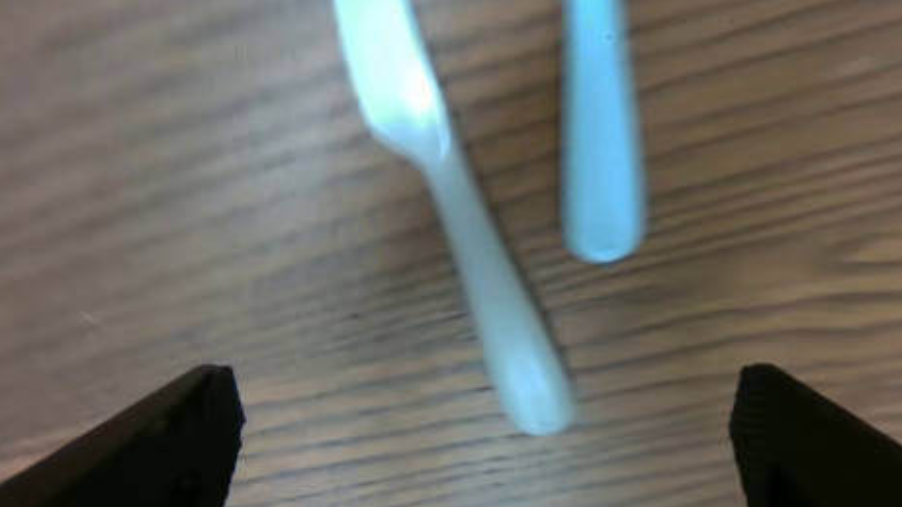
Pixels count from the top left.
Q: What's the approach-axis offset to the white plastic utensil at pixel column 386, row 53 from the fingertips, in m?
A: 0.101m
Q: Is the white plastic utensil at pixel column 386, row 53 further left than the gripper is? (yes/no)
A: Yes
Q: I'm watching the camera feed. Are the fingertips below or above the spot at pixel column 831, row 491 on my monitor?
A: Above
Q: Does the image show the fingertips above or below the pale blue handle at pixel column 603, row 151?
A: Below
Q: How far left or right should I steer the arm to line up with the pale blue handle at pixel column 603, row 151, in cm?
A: Right by 3.5cm
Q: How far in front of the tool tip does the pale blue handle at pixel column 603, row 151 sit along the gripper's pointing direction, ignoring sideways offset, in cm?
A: 9.3cm
